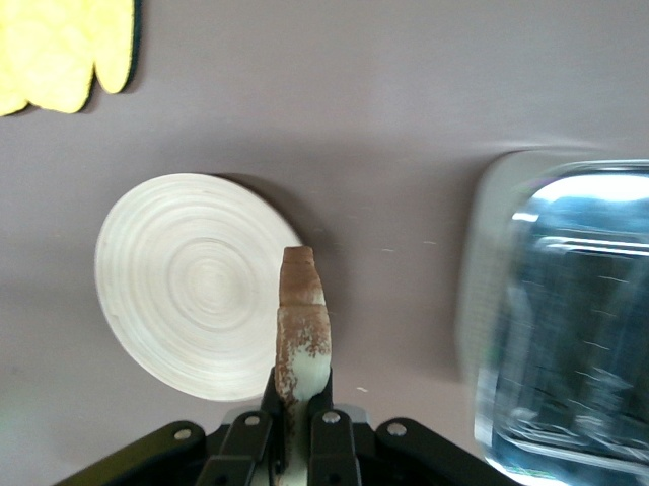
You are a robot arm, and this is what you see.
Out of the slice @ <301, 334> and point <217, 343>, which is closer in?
the slice @ <301, 334>
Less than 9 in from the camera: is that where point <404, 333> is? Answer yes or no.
no
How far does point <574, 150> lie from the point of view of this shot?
15.4 in
